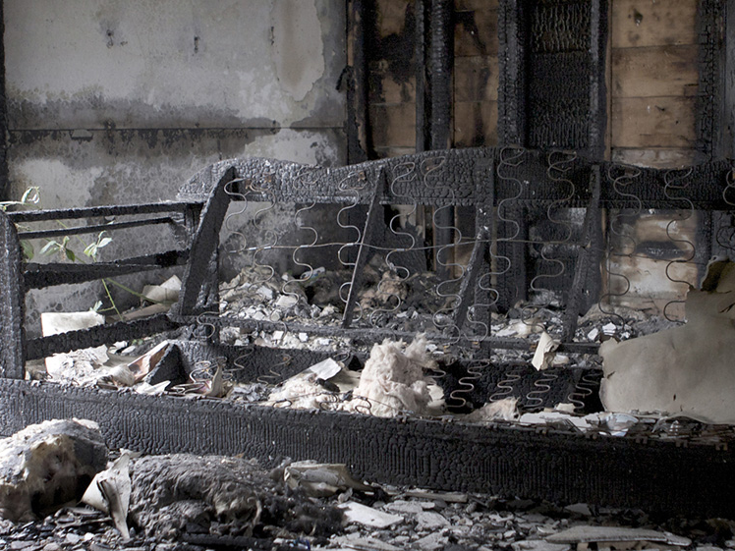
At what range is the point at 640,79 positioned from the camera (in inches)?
223

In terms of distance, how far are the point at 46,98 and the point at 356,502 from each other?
3.36 metres

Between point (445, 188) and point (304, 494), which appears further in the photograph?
point (445, 188)

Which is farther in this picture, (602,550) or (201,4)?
(201,4)

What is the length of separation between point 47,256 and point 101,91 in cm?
105

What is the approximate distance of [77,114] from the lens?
5355 millimetres

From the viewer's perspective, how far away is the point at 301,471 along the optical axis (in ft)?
9.79

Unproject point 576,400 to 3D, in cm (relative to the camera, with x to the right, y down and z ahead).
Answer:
(80, 48, 344)

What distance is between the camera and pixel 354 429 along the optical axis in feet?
9.78

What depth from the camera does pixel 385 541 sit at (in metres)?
2.66

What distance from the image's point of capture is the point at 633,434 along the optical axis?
2.70m

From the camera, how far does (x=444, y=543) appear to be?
2.64 m

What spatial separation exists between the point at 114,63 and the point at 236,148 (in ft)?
3.30

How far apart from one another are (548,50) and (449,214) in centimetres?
132

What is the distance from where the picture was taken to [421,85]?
6370 mm

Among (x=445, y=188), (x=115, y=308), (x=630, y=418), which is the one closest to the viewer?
(x=630, y=418)

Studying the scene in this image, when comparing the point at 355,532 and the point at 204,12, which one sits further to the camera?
the point at 204,12

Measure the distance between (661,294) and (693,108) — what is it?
1185 millimetres

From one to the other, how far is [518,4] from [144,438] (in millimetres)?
3825

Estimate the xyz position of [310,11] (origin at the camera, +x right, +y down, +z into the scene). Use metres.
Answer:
(-0.40, -1.86, 6.43)

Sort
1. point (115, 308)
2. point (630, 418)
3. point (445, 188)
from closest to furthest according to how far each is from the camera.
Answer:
point (630, 418), point (445, 188), point (115, 308)

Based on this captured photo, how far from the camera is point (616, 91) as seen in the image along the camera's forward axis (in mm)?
5744

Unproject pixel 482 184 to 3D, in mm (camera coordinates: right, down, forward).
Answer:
(479, -378, 3752)
